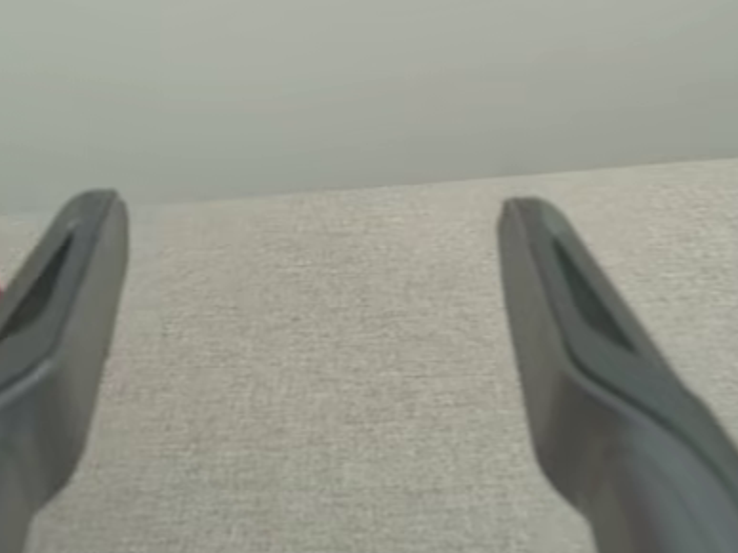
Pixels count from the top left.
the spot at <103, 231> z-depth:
9.9 cm
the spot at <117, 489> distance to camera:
28.9 cm
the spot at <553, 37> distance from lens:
61.3 cm
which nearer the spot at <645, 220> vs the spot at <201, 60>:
the spot at <645, 220>
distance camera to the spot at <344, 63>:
62.6 cm
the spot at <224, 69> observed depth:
63.0 cm
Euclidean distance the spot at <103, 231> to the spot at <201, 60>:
55.2 cm
